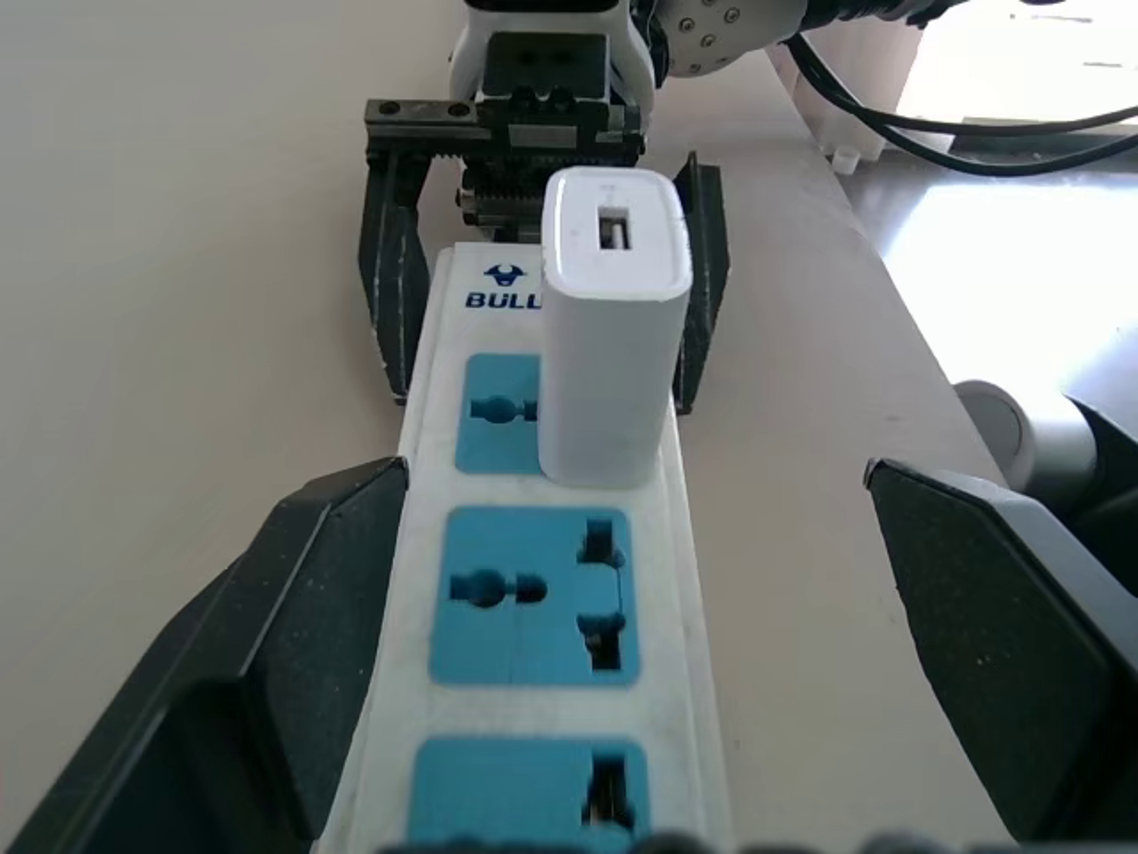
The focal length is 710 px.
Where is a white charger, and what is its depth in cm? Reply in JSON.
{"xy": [614, 232], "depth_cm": 10.7}
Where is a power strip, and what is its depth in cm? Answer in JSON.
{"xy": [539, 710], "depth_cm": 10.3}
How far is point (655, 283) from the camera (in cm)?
10.0
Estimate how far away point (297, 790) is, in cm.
6.6
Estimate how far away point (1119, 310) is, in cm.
136.3
